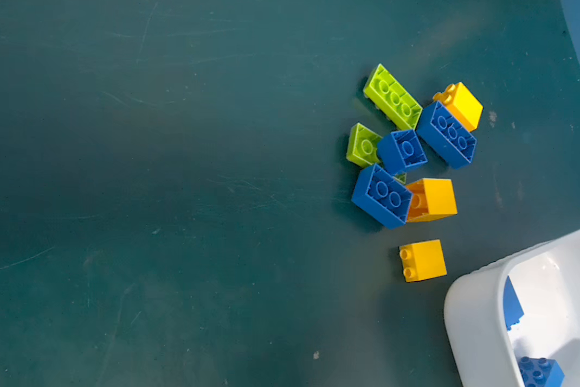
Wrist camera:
Query: Which side should I shove the lime-green brick at <383, 88> from, left or right, so it slides out of the frame across the closer side edge?
[A] left [B] right
Result: A
Query: If the picture loses rows of pixels from its bottom, does the blue brick at <383, 197> outlast the lime-green brick at <383, 88>?
[A] yes [B] no
Result: B
Query: If you crop this photo from the top edge downward, is the blue brick at <383, 197> the last of the two to be cut away, compared with the lime-green brick at <383, 88>?
[A] no [B] yes
Result: B
